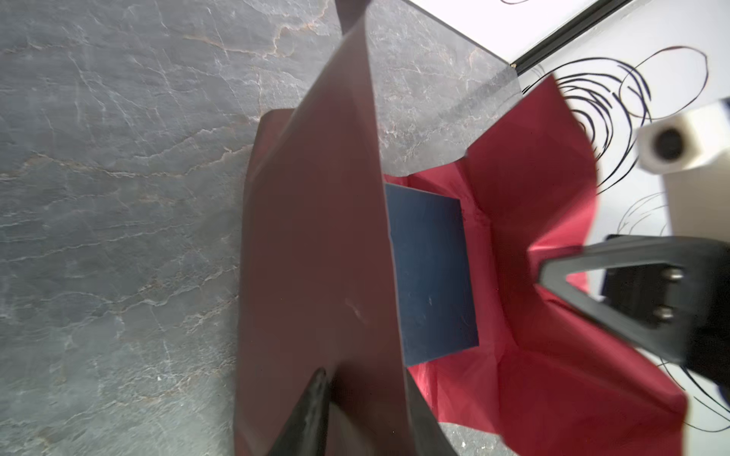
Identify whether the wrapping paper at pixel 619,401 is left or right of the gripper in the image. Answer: Right
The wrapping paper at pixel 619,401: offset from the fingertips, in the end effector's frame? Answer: Right by 169 millimetres, down by 81 millimetres, forward by 40 millimetres
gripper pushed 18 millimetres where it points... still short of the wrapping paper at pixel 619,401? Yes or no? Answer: Yes
